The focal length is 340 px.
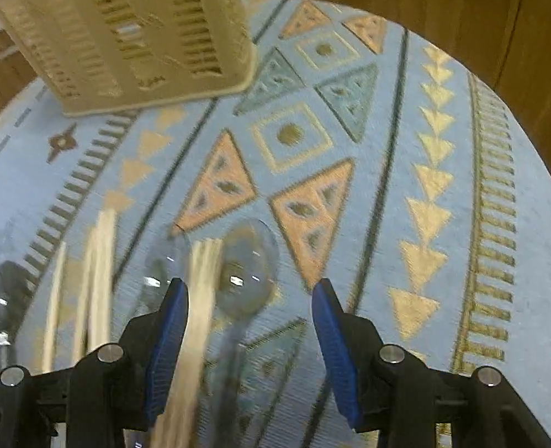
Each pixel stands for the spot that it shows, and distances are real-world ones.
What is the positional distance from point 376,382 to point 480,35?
54.5 centimetres

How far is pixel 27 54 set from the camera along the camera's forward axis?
198 millimetres

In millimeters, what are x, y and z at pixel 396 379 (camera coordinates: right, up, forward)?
(29, -37, 71)

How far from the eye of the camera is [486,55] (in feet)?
1.398

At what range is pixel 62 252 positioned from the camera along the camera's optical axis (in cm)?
20.0

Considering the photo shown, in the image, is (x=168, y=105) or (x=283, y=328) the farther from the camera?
(x=168, y=105)

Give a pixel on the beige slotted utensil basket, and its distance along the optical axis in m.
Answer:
[133, 15], 0.178 m

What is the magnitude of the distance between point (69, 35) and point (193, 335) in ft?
0.729

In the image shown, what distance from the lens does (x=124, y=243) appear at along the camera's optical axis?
0.197 meters

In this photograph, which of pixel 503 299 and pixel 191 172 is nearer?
pixel 503 299

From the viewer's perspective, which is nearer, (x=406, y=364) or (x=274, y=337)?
(x=406, y=364)

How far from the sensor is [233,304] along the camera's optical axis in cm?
17.3

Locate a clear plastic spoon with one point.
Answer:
(247, 274)

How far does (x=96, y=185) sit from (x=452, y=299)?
243 mm

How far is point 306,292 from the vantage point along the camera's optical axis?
0.172 meters

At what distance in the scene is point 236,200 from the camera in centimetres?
20.2

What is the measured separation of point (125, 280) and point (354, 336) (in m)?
0.147

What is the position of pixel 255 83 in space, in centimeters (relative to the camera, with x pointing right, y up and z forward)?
(-1.5, 11.0, 25.0)

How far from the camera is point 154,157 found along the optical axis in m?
0.227

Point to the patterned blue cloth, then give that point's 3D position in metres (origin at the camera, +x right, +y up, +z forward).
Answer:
[448, 203], at (0.104, 0.011, 0.184)
